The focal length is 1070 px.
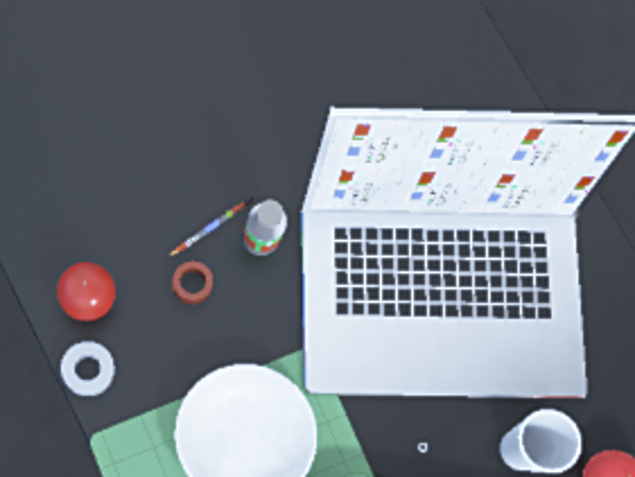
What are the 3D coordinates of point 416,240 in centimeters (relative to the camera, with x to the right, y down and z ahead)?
(12.0, 0.4, 134.9)

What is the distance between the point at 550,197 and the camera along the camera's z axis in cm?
134.3

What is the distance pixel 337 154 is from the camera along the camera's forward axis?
48.35 inches

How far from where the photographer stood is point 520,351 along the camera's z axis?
133.0 centimetres

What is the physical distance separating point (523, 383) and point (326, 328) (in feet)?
0.799

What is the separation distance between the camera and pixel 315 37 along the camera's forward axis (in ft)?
4.678

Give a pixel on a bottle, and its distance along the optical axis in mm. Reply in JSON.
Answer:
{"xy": [265, 227], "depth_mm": 1245}

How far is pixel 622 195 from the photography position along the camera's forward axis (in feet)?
7.685

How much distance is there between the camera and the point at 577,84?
2402 mm

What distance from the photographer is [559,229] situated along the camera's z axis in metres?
1.384

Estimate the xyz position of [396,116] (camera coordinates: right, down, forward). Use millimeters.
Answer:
(81, -128, 1170)

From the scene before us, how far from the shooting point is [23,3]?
1376mm
